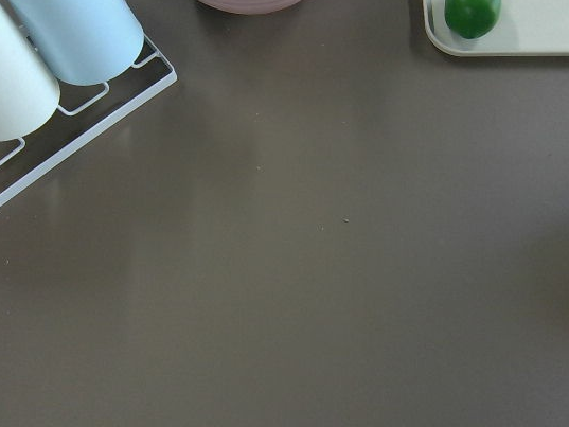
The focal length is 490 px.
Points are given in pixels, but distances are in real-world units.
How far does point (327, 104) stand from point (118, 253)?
22.7cm

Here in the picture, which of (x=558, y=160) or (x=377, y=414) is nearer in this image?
(x=377, y=414)

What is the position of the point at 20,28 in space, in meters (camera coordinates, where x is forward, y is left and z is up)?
(0.337, 0.178, 0.126)

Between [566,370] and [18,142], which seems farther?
[18,142]

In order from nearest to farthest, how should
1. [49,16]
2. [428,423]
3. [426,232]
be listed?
1. [49,16]
2. [428,423]
3. [426,232]

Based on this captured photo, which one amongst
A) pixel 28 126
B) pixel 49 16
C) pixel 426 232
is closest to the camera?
pixel 49 16

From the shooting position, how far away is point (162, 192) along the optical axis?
1.419ft

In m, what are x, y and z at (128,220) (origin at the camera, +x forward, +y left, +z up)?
(0.426, 0.133, -0.006)

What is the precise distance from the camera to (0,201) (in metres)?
0.425

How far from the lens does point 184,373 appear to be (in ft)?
1.293

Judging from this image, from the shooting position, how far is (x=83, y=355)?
39.8 cm

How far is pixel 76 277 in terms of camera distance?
414 mm

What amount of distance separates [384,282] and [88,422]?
0.845ft

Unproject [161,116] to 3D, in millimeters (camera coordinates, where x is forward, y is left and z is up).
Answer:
(450, 111, 89)

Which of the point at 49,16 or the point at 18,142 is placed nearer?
the point at 49,16

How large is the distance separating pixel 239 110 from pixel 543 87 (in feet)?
0.937

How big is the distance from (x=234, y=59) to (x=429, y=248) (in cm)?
24.9

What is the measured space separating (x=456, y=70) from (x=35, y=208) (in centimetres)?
39.9

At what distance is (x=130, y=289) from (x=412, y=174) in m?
0.261

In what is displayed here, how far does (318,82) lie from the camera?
0.459 m

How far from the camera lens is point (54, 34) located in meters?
0.328

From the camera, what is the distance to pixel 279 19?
1.561 feet

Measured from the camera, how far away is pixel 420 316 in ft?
1.326
